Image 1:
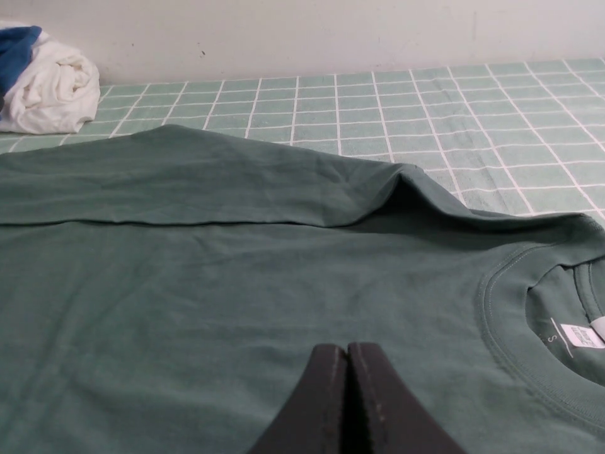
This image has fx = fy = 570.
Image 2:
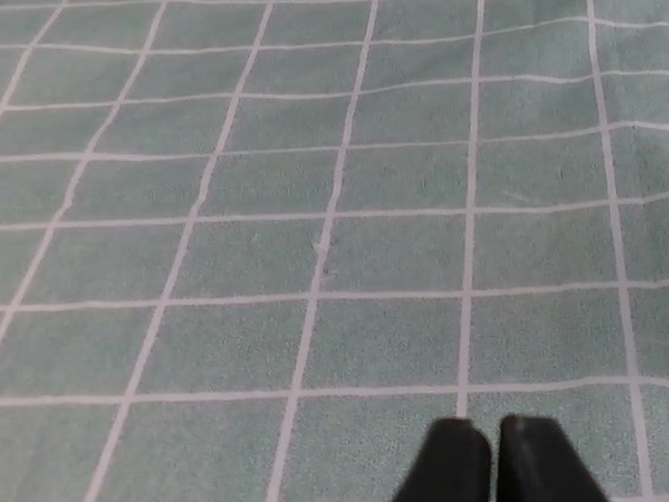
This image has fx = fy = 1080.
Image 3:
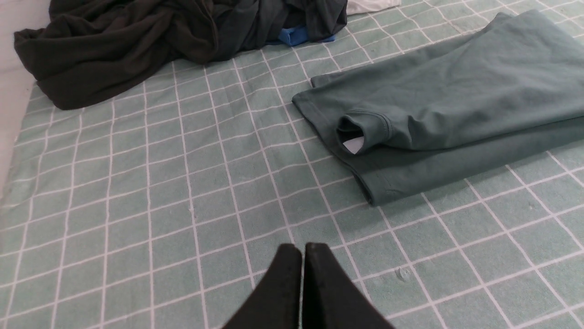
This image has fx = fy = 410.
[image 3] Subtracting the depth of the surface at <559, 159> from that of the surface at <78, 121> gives 0.178 m.
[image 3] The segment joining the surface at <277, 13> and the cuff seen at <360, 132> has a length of 0.308 m.
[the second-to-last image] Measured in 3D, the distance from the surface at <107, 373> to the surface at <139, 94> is 0.158 m.
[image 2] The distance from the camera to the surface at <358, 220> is 0.363 m.
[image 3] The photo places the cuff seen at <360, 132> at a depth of 0.428 m.
